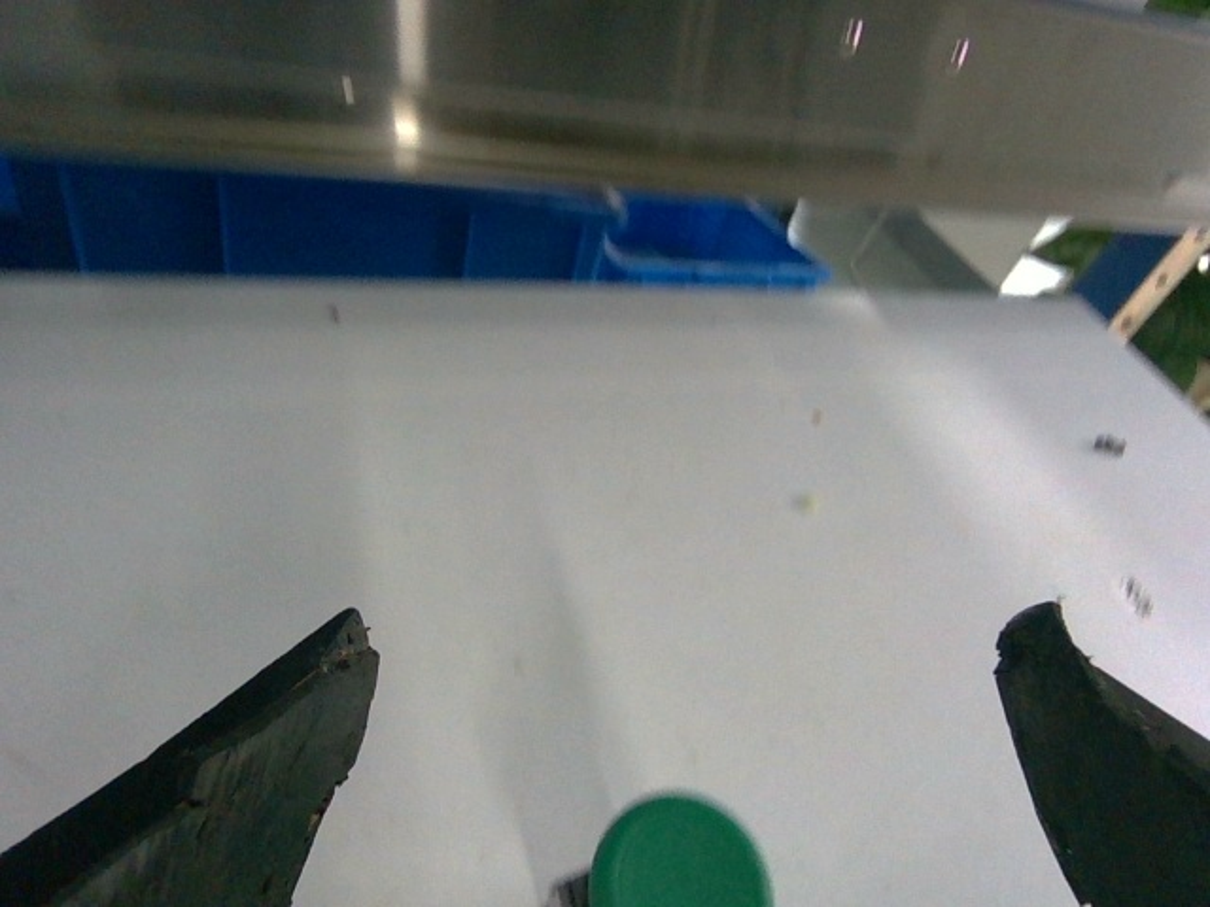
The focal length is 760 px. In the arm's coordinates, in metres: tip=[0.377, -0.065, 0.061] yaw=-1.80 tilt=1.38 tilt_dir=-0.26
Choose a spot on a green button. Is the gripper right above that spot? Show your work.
Green button: at (681, 860)
Spot straight below the gripper: (586, 874)
Gap right in the image ≈ 0.022 m
Gap up in the image ≈ 0.004 m
Image right, in the arm's axes = (cos(yaw), sin(yaw)) = (cos(-1.80), sin(-1.80)) = (-0.227, -0.974)
Image up, in the arm's axes = (-sin(yaw), cos(yaw)) = (0.974, -0.227)
Move = gap right * image right + gap up * image up = 0.022 * (-0.227, -0.974) + 0.004 * (0.974, -0.227) = (-0.001, -0.022) m
New position = tip + move = (0.377, -0.065) + (-0.001, -0.022) = (0.376, -0.087) m
Length of the move = sqrt((-0.001)^2 + (-0.022)^2) = 0.022 m
Lined up (within 0.02 m)? 0.022 >= 0.02, so no
